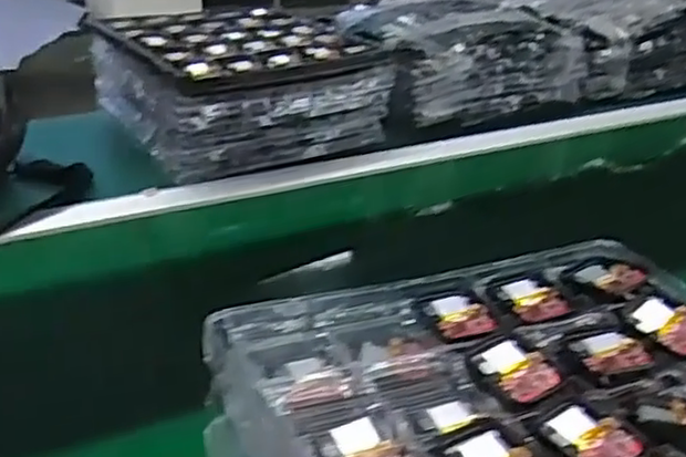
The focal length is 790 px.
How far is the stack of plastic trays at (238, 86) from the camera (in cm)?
95.7
